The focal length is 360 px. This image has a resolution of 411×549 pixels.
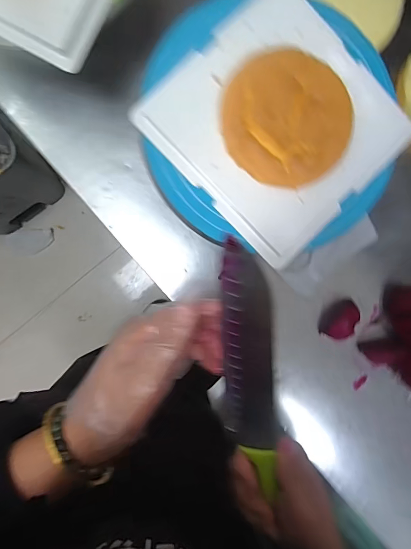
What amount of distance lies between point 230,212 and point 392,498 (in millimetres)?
550

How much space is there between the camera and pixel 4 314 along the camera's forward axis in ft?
4.37

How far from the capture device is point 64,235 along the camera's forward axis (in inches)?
52.21

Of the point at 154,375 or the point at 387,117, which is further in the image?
the point at 387,117

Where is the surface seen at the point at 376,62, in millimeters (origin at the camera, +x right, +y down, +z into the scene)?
(199, -246, 405)

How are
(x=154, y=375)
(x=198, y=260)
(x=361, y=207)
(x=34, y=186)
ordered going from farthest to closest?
1. (x=34, y=186)
2. (x=198, y=260)
3. (x=361, y=207)
4. (x=154, y=375)

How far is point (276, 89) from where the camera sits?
1.212 feet

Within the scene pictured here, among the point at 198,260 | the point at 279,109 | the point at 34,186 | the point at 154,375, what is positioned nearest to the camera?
the point at 154,375

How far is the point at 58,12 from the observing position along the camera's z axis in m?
0.38

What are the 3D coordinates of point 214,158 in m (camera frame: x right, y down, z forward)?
(0.011, -0.125, 0.389)

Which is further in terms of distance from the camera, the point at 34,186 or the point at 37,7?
the point at 34,186

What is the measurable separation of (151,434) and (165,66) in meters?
0.42

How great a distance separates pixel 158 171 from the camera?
15.94 inches

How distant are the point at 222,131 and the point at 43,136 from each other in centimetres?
29.9

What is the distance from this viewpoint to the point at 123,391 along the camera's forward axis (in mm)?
242

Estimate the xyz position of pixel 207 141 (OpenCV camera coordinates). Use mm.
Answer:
(2, -143, 388)

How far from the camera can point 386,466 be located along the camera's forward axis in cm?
58.5

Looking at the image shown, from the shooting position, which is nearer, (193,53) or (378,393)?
(193,53)

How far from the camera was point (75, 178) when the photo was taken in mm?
541

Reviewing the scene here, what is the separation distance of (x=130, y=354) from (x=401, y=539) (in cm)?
63.1

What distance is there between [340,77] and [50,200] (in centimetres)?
114.1

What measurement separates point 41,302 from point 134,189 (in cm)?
98.0

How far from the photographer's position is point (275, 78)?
0.37 m
